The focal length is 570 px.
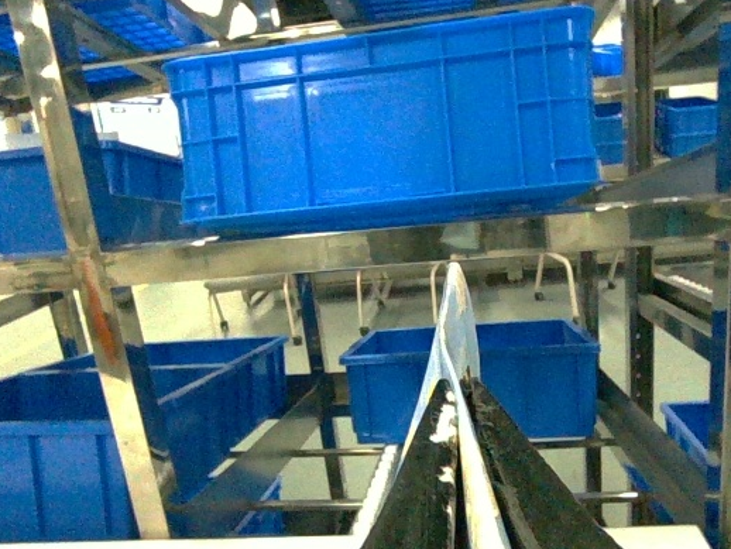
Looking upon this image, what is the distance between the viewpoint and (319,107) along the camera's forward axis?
0.54m

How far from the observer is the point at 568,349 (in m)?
0.99

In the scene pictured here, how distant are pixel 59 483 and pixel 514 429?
85.3 centimetres

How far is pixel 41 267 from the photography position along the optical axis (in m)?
0.61

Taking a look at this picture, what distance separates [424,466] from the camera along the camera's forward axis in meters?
0.07

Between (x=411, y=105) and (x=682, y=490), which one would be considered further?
(x=682, y=490)

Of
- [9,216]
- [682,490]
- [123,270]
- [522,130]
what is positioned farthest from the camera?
[9,216]

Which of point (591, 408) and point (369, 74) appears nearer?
point (369, 74)

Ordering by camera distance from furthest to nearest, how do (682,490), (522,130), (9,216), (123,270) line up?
(9,216)
(682,490)
(123,270)
(522,130)

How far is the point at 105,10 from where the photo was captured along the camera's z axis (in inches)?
36.82

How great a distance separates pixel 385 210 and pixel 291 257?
0.337ft

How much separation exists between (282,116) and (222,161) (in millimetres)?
73

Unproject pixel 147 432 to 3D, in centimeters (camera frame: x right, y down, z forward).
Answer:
(-24.3, 17.7, 65.2)

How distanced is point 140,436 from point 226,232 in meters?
0.26

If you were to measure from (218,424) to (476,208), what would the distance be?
0.69 metres

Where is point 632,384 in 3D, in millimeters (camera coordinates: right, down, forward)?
(588, 243, 1208)

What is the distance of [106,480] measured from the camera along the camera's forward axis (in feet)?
2.50

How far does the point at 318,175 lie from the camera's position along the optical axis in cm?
54.3

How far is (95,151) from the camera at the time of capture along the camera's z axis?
59.3cm

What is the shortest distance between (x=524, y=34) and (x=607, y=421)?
809 mm

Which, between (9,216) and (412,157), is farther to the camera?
(9,216)

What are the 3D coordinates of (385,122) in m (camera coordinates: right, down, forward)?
(0.020, -0.143, 0.530)

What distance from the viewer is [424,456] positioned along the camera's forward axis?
0.08m
